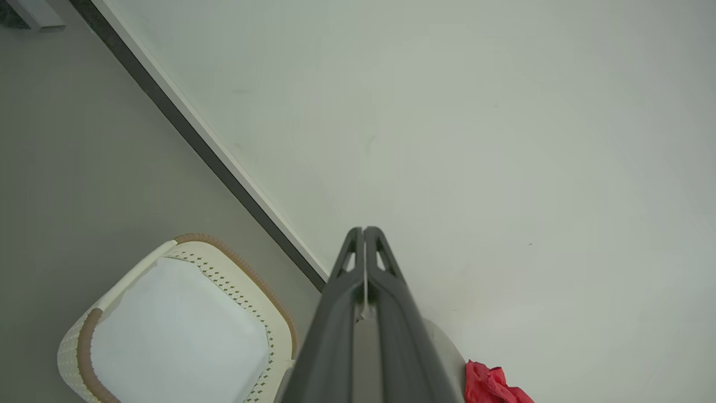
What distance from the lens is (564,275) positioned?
0.71 meters

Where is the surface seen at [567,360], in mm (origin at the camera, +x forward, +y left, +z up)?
(914, -723, -507)

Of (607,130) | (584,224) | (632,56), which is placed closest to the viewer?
(632,56)

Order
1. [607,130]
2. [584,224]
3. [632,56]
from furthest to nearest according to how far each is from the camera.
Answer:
[584,224]
[607,130]
[632,56]

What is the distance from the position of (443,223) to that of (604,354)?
790mm

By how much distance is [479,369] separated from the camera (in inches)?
25.11

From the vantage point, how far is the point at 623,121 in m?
0.49

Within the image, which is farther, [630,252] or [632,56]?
[630,252]

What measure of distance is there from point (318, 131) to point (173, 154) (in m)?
0.32

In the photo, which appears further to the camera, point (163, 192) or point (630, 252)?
point (630, 252)

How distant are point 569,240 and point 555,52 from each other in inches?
16.99

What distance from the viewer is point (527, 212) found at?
620mm

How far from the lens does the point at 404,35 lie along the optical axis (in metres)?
0.46

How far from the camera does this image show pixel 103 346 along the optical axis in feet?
1.07

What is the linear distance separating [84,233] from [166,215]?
0.13 m

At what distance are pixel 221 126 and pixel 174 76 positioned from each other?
0.13 metres

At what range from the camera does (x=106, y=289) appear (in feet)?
1.29

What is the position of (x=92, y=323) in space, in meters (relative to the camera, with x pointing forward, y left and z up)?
(0.257, 0.263, -0.108)

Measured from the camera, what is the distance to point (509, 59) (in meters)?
0.46

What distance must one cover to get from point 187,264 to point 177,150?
0.942 ft

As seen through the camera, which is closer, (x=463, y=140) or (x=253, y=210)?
(x=463, y=140)

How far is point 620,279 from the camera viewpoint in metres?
0.69

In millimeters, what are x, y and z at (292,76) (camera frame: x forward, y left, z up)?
(517, 126, 261)
